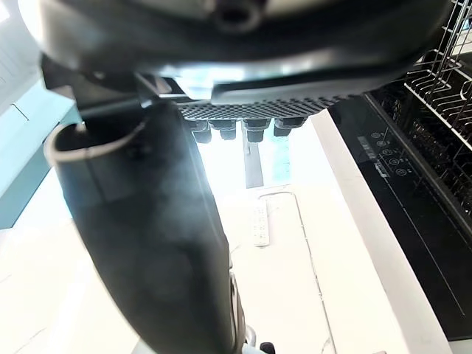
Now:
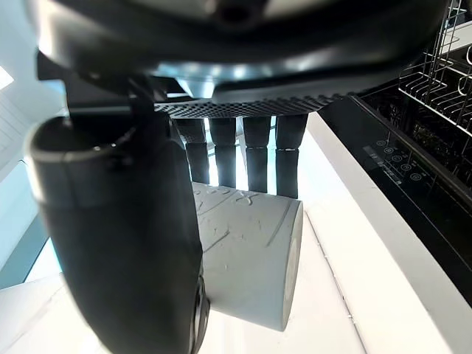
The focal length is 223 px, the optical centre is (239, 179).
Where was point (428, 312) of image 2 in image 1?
[385, 292]
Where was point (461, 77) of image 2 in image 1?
[465, 80]
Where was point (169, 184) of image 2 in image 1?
moved
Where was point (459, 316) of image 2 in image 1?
[414, 300]
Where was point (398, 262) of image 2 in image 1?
[368, 246]
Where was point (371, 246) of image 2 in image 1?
[348, 231]
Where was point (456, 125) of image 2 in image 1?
[451, 128]
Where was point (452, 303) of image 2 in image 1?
[409, 288]
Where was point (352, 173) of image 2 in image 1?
[342, 161]
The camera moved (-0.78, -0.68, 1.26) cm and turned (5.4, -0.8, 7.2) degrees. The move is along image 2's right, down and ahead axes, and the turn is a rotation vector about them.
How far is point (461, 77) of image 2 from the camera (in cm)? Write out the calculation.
Same point in image 1: (465, 80)
Lens distortion: too large to triangulate
Depth by eye ≈ 47.0 cm
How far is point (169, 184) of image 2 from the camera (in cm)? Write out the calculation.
Same point in image 1: it moved, so can't triangulate
Depth by eye ≈ 5.4 cm
